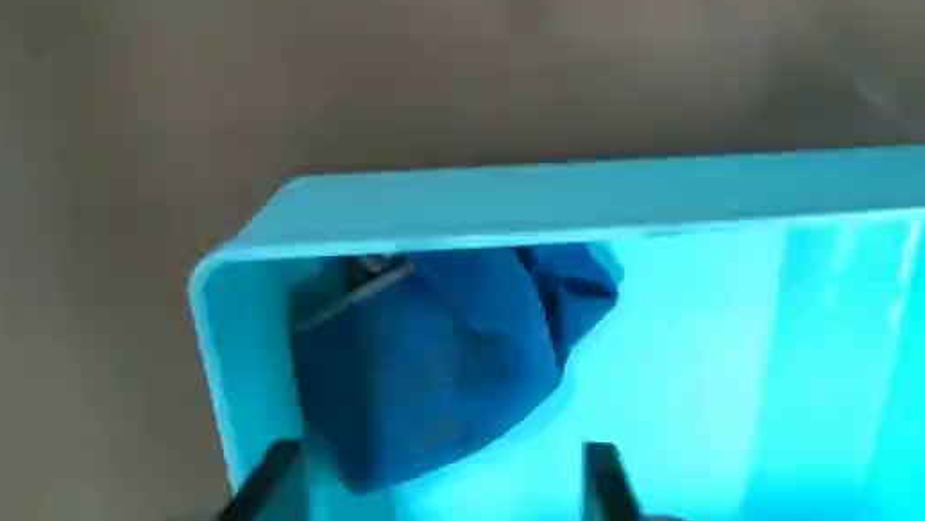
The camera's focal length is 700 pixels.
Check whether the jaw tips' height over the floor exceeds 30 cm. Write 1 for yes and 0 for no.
0.
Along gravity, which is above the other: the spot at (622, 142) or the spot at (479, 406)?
The spot at (479, 406).
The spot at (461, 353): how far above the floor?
2.2 cm.
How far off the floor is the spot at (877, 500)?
2.5 cm.
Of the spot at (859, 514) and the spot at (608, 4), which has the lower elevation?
The spot at (608, 4).
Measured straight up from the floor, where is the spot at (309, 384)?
3.2 cm.
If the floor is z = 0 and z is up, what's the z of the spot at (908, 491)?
4.2 cm.
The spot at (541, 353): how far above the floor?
3.0 cm.
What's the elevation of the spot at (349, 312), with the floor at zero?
2.5 cm.
